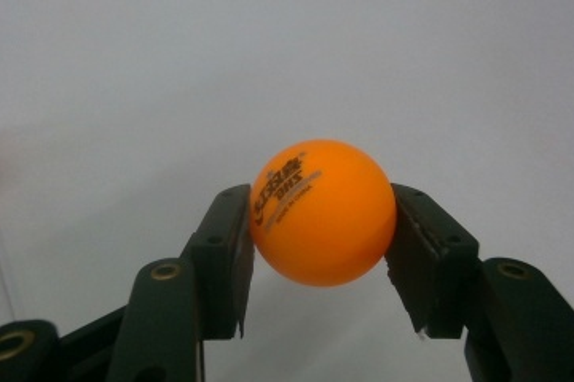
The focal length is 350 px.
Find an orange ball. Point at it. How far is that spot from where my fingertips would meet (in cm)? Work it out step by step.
Where the fingertips would meet: at (315, 214), depth ≈ 11.4 cm
Orange ball: at (321, 193), depth ≈ 7.3 cm
Forward = object depth - fingertip depth = 7.3 - 11.4 = -4.1 cm
Right of the fingertips ≈ -0.2 cm
Down from the fingertips ≈ -0.7 cm
Straight-line distance = √(forward² + right² + down²) = √((-4.1)² + (-0.2)² + (-0.7)²) = 4.2 cm
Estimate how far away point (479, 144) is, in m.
0.227
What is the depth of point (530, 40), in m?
0.294
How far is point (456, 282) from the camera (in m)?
0.065
